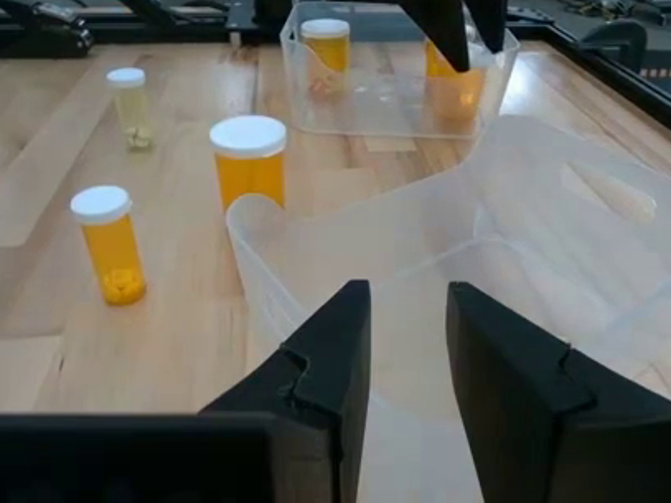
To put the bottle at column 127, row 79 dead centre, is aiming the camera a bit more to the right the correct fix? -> No
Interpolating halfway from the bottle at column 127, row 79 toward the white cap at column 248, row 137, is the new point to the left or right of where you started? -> Right
